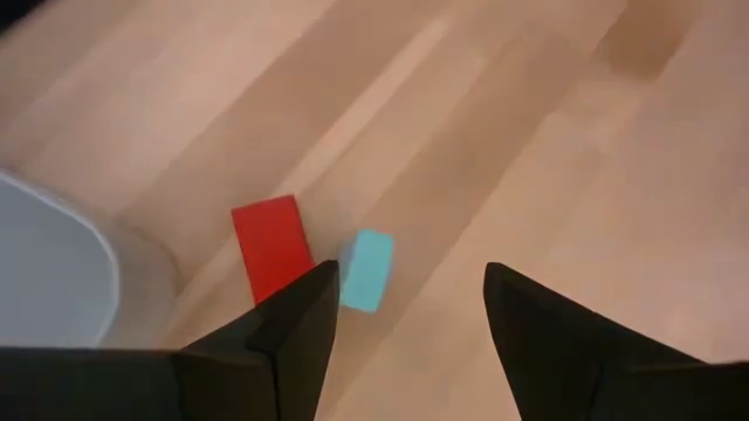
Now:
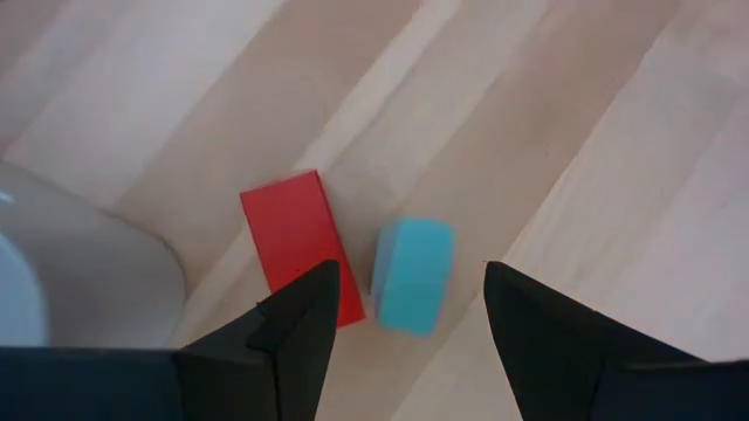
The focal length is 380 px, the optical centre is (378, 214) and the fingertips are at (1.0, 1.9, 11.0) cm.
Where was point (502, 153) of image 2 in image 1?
[435, 191]
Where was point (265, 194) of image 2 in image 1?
[251, 211]
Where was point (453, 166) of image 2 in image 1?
[398, 198]
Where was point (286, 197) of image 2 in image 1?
[269, 213]
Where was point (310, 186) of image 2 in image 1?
[288, 207]
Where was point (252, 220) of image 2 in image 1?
[239, 230]
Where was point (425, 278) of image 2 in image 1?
[376, 277]
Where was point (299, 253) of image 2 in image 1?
[277, 257]
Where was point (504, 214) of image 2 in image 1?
[438, 235]
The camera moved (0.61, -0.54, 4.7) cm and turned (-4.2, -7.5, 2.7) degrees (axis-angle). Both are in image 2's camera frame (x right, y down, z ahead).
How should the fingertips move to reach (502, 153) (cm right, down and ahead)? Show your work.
Match in image 1: (435, 191)
Lens distortion: small
Corrected for the turn = (435, 191) rotated by (4.2, 7.5, -2.7) degrees = (486, 158)
Parallax in x = 486 - 502 = -16 px
Pixels from centre = 486 - 378 = 108 px
Depth = (focal length * move right - pixels from centre * move ahead) / parallax = (380 * 0.61 - 108 * 4.7) / (-16) = (231.8 - 507.6) / (-16) = -275.8 / (-16) = 17.2 cm
Right of the camera = (x - centre x) * depth / focal length = (502 - 378) * 17.2 / 380 = 5.6 cm
Down from the camera = (y - centre y) * depth / focal length = (153 - 214) * 17.2 / 380 = -2.8 cm
From the fingertips = (right, down, depth) - fingertips = (5.6, -2.8, 17.2) - (1.0, 1.9, 11.0) = (4.6, -4.7, 6.2) cm
Between the fingers? no
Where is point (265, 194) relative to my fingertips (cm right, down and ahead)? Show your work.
Match in image 1: (251, 211)
Lens distortion: small
Corrected for the turn = (251, 211) rotated by (4.2, 7.5, -2.7) degrees = (303, 188)
Parallax in x = 303 - 265 = 38 px
Pixels from centre = 303 - 378 = -75 px
Depth = (focal length * move right - pixels from centre * move ahead) / parallax = (380 * 0.61 - (-75) * 4.7) / 38 = (231.8 - (-352.5)) / 38 = 584.3 / 38 = 15.4 cm
Right of the camera = (x - centre x) * depth / focal length = (265 - 378) * 15.4 / 380 = -4.6 cm
Down from the camera = (y - centre y) * depth / focal length = (194 - 214) * 15.4 / 380 = -0.8 cm
From the fingertips = (right, down, depth) - fingertips = (-4.6, -0.8, 15.4) - (1.0, 1.9, 11.0) = (-5.6, -2.7, 4.4) cm
Between the fingers? no
